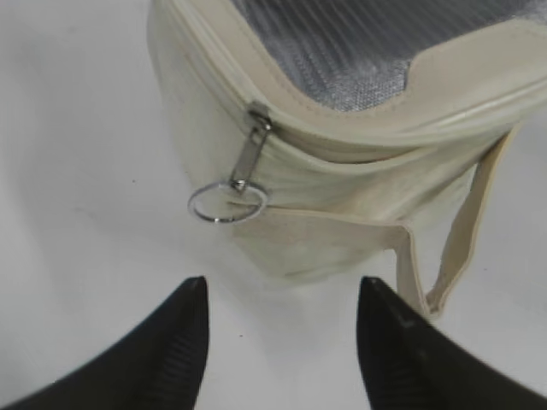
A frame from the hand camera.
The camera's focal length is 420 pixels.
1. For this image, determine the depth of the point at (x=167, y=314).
9.3 cm
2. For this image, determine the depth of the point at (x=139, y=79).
33.5 cm
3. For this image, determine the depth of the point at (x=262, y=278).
25.1 cm
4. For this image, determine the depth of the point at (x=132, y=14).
37.8 cm
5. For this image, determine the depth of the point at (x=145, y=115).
31.5 cm
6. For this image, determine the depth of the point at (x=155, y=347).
8.1 cm
